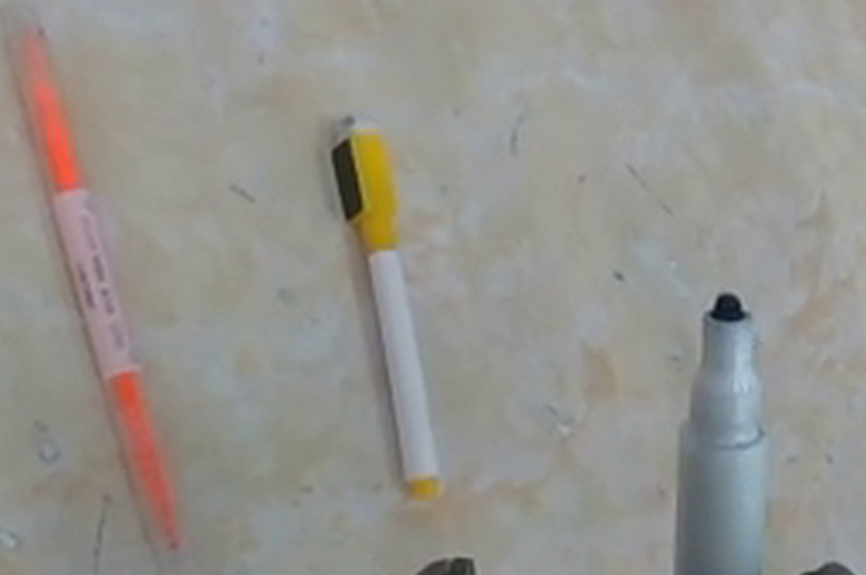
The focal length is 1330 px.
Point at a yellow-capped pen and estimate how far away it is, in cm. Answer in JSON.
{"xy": [356, 157], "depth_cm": 38.1}
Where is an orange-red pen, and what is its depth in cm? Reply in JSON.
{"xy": [79, 221], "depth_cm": 33.0}
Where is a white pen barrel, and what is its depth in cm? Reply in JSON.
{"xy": [725, 441], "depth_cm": 13.2}
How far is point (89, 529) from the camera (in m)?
0.32
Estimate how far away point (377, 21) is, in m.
0.41
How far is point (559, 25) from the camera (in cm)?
46.0
